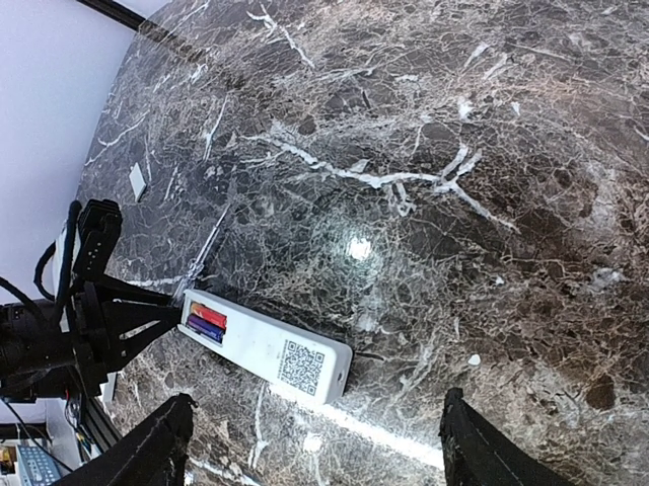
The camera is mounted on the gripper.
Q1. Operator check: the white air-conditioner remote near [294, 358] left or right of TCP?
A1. left

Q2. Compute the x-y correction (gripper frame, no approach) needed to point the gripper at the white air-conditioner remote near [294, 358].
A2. 1.2 centimetres to the left, then 5.4 centimetres down

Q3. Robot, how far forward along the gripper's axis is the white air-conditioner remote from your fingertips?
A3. approx. 8.2 centimetres

